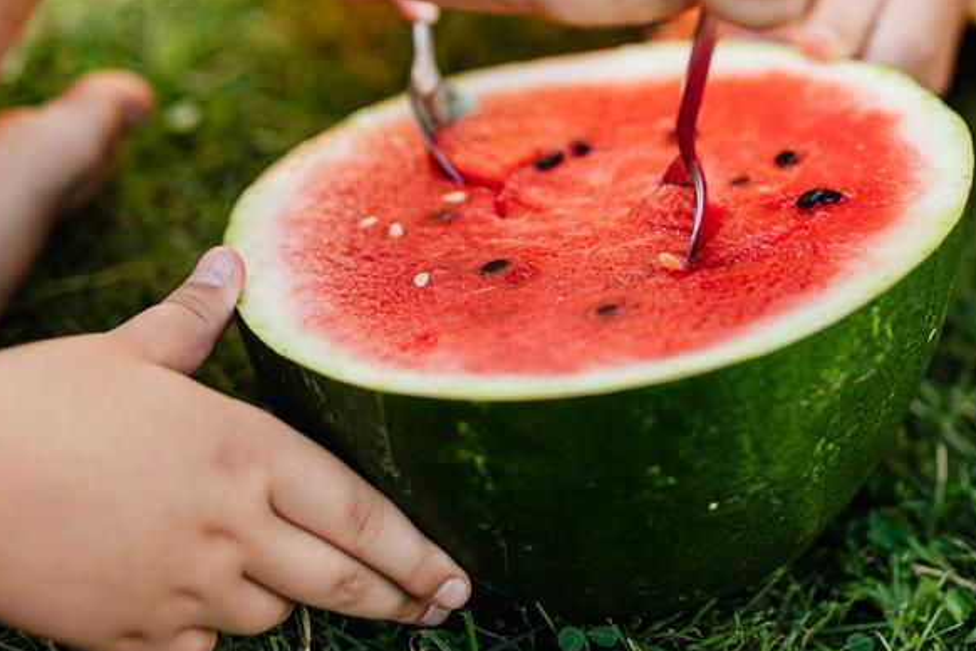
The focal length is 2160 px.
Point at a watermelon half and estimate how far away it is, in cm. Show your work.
Position in the image: (604, 321)
Endpoints: (254, 358), (955, 267)
Size in pixels = √((955 − 254)² + (358 − 267)²) = 707 px
Real size ≈ 21.5 cm
Distance from the camera = focal length × real size ÷ size in pixels = 2160 × 21.5 ÷ 707 = 65.7 cm
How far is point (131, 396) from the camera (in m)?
0.617
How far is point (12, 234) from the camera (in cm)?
83.5
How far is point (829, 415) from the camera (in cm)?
63.8
